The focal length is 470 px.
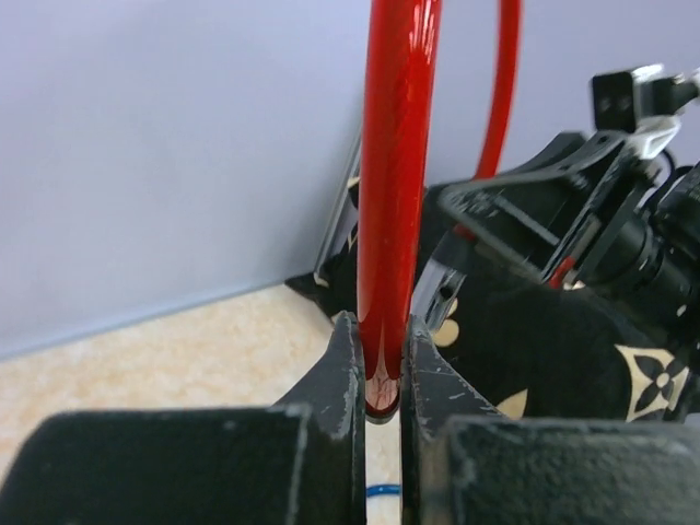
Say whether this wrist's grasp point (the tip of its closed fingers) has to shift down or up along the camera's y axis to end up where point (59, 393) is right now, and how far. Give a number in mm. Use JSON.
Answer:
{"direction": "down", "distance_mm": 137}

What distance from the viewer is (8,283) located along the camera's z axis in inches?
23.60

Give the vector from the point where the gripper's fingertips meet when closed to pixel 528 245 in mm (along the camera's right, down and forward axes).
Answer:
(96, -30, 128)

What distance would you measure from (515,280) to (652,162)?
0.49 meters

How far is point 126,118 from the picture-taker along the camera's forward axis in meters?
0.61

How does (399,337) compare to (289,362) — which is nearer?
(399,337)

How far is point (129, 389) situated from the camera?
0.63 m

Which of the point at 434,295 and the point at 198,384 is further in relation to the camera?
the point at 198,384

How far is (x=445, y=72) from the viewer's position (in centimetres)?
90.1

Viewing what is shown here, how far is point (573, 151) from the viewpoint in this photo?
29.6cm

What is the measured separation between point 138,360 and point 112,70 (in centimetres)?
37.8

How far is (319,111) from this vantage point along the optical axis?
88.1cm

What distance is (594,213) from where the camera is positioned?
272 mm

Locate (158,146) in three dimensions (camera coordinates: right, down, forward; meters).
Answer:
(-0.261, -0.159, 0.666)

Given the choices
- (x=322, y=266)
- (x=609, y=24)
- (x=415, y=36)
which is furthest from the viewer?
(x=322, y=266)

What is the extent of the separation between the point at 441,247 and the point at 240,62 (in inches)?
21.13

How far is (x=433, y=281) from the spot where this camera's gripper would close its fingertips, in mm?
158

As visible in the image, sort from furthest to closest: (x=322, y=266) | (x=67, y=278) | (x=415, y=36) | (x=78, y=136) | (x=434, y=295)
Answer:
(x=322, y=266)
(x=67, y=278)
(x=78, y=136)
(x=434, y=295)
(x=415, y=36)

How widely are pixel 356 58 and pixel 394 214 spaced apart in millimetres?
881

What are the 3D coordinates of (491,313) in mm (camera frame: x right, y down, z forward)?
(222, 79, 723)

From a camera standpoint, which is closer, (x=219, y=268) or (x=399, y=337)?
(x=399, y=337)

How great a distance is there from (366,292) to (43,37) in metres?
0.56

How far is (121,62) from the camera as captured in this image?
57.6 centimetres

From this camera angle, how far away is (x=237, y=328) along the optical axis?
0.82m

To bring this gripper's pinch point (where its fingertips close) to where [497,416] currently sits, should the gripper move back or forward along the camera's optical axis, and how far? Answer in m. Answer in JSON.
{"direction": "back", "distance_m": 0.078}

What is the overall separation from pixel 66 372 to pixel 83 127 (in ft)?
1.00

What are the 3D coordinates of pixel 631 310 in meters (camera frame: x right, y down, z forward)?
(0.201, 0.034, 0.321)
